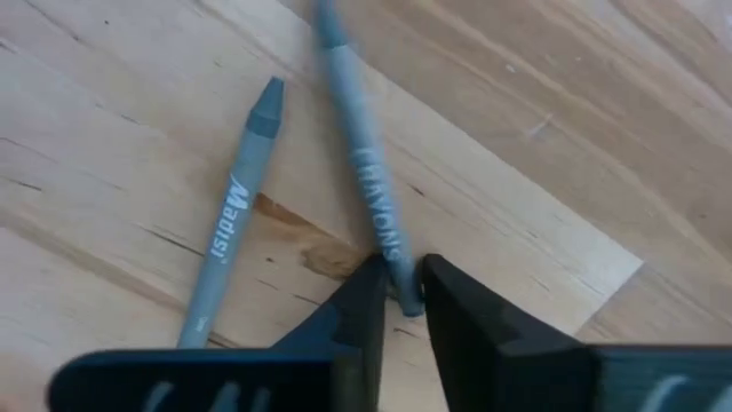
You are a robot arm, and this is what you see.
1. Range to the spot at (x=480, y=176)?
Approximately 98 millimeters.
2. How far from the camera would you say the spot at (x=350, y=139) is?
Maybe 92 millimeters.
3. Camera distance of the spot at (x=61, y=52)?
Its depth is about 86 millimeters.
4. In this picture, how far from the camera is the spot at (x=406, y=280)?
It's about 103 millimeters away.
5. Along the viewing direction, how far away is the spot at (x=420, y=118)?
Looks like 93 millimeters.
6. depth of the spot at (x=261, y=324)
It's roughly 110 millimeters from the lens.
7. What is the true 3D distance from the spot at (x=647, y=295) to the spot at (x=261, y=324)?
roughly 117 millimeters
